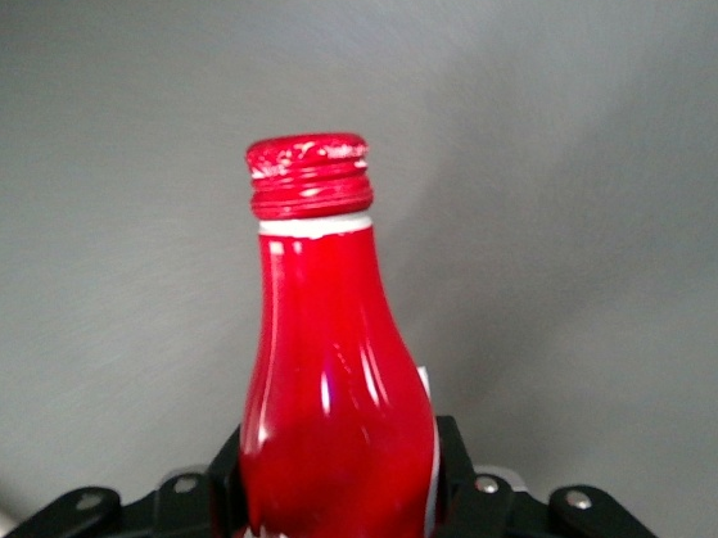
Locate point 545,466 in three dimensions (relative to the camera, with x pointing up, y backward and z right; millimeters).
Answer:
(-90, -220, 84)

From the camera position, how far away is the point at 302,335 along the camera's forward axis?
105mm

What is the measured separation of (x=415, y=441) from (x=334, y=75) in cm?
14.2

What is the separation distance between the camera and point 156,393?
0.224 meters

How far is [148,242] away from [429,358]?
129 mm

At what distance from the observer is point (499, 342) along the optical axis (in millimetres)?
210

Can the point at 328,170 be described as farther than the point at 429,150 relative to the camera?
No

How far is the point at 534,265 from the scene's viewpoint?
203 mm

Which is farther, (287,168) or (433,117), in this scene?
(433,117)

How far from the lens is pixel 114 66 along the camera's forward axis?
197 millimetres

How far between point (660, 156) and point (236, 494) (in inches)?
7.63

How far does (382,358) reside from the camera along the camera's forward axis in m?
0.109

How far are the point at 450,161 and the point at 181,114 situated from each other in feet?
0.357

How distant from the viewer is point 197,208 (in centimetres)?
20.6

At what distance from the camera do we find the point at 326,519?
0.354ft

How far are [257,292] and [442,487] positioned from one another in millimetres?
120

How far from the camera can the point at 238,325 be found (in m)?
0.215

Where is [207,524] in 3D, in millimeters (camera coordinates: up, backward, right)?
(-46, -90, -27)

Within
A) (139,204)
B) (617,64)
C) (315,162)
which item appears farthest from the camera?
(139,204)

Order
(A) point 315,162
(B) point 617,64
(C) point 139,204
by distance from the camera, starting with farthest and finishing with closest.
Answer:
(C) point 139,204 > (B) point 617,64 > (A) point 315,162

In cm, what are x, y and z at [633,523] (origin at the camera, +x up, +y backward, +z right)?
(-4.8, -9.0, 5.1)

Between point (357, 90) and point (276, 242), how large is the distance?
112mm

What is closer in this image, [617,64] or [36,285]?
[617,64]
